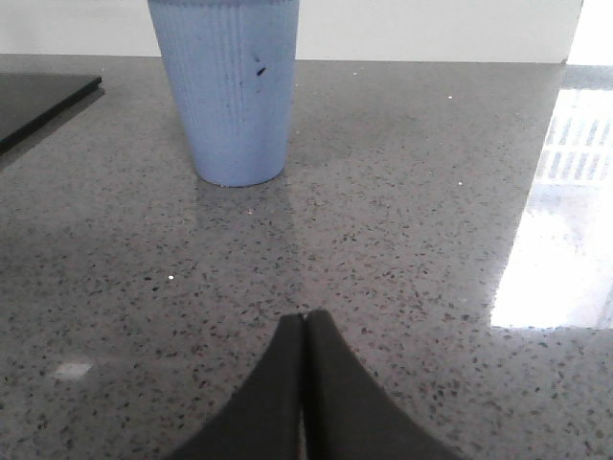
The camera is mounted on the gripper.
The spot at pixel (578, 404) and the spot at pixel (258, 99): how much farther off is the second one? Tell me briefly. 9.0 centimetres farther.
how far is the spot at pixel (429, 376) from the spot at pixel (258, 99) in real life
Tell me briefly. Just about 16.0 centimetres.
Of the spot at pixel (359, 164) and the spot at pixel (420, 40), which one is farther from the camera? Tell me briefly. That would be the spot at pixel (420, 40).
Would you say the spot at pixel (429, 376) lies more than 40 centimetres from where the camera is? No
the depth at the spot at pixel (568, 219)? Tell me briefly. That's 25.8 centimetres.
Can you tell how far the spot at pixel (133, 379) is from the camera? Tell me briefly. Estimated at 16.8 centimetres.
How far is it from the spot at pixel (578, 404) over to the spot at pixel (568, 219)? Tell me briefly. About 12.7 centimetres, straight-line.
